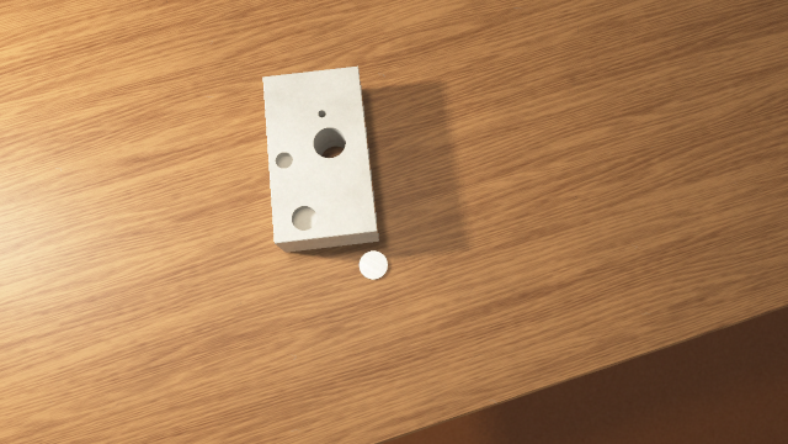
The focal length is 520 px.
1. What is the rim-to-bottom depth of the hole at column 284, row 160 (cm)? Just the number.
0.9
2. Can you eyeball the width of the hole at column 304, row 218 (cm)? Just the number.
1.9
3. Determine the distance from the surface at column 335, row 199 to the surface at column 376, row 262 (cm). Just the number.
6.5
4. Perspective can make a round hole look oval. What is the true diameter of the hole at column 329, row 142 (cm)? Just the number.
2.6
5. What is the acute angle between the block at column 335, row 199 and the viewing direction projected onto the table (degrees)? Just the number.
5
